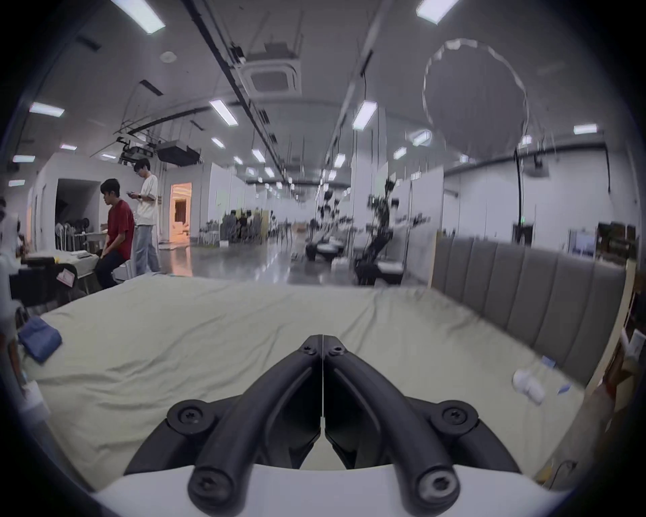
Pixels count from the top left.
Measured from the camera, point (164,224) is six hundred four centimetres away.
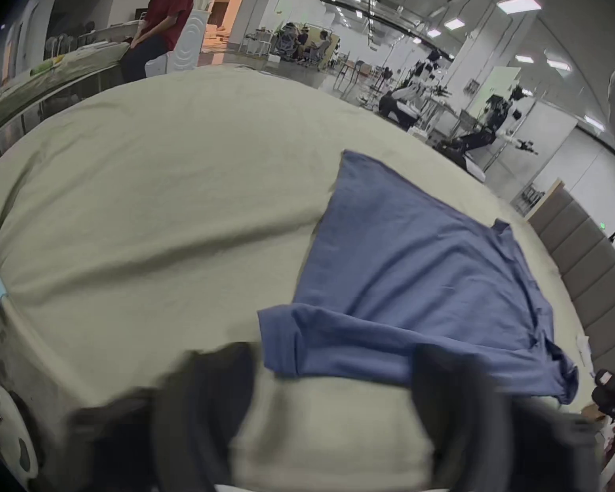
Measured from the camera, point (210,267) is eighteen centimetres away.
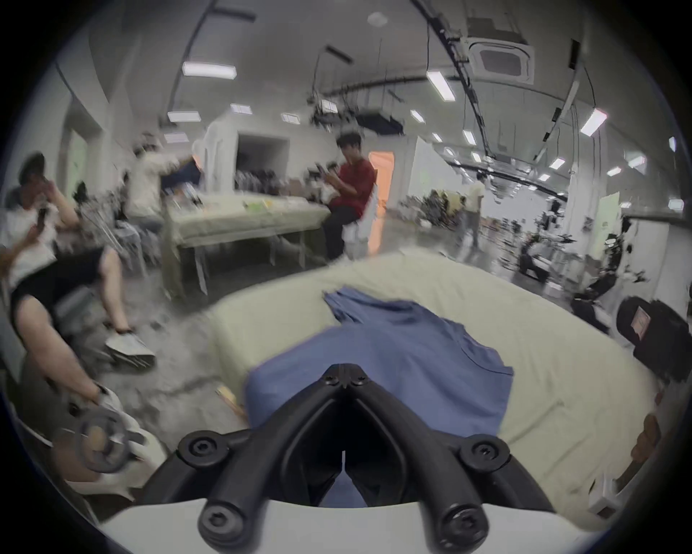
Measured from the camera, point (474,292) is sixty-nine centimetres away.
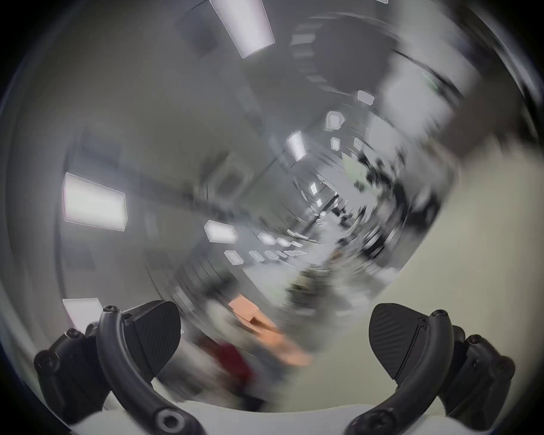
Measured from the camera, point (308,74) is one hundred thirty-four centimetres away.
